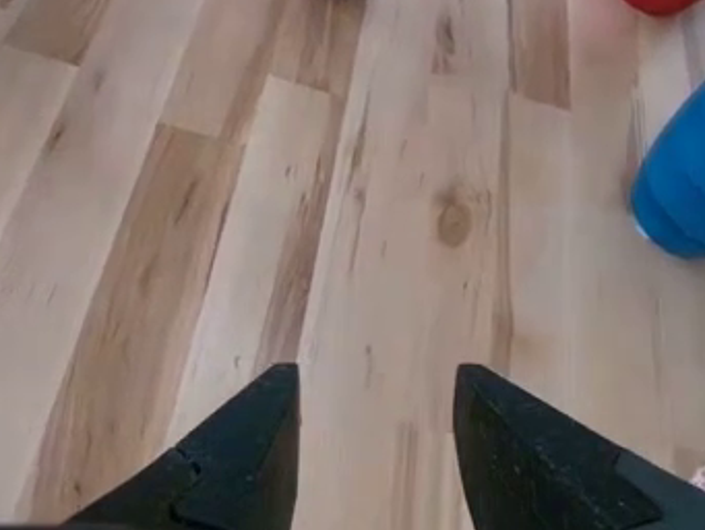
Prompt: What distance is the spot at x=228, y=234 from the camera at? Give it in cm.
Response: 30.3 cm

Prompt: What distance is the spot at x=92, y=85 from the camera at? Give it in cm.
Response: 31.9 cm

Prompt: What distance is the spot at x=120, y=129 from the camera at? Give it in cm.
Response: 31.2 cm

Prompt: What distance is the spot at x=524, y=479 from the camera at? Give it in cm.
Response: 8.0 cm

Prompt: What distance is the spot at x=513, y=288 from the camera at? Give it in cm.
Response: 33.3 cm

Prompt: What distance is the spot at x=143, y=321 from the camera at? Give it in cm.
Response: 27.3 cm

